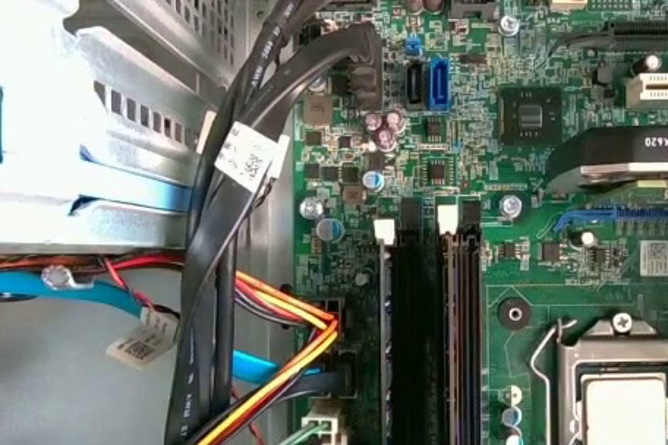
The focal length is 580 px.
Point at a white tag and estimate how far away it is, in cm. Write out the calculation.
Location: (248, 152)
Opposite edges: (233, 179), (258, 133)
Size in pixels = √((258 − 233)² + (179 − 133)²) = 52 px
Physical size ≈ 1.3 cm
Distance = focal length × physical size ÷ size in pixels = 580 × 1.3 ÷ 52 = 14.5 cm
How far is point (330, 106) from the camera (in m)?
0.207
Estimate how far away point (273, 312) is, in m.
0.170
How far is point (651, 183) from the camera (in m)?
0.139
